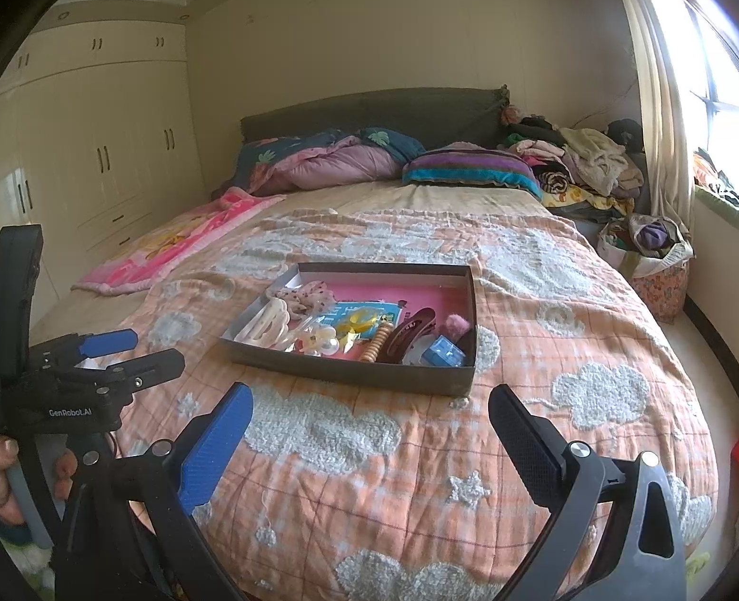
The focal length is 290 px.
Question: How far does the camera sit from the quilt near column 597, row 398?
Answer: Approximately 9.2 inches.

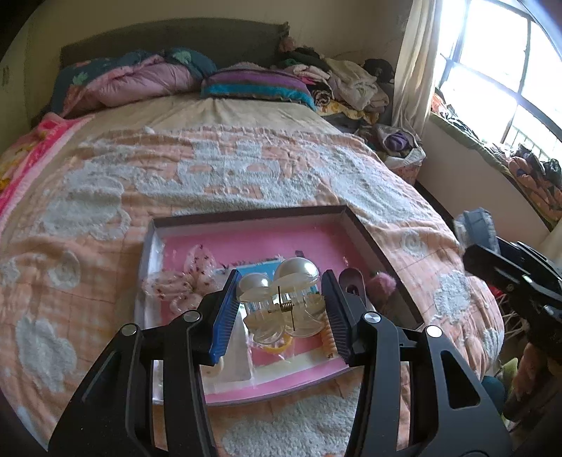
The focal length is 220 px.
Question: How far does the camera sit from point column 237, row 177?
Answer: Approximately 16.4 inches.

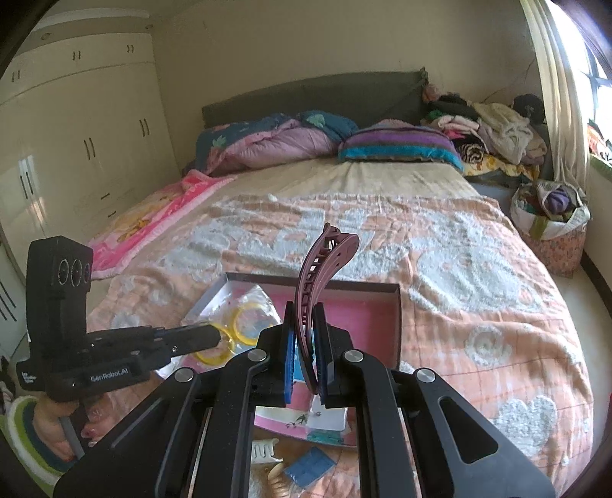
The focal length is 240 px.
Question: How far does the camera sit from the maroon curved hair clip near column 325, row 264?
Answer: Approximately 4.9 inches.

